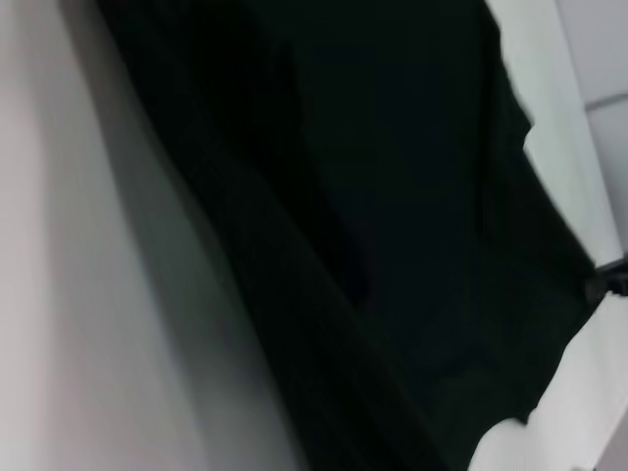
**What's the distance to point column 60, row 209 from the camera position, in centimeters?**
19.2 cm

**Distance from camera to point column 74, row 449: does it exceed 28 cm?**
No

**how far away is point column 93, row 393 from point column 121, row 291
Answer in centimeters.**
3.4 cm

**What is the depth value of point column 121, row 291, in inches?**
8.0 in

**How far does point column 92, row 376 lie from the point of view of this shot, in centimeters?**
18.9 cm

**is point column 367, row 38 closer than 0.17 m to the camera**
No

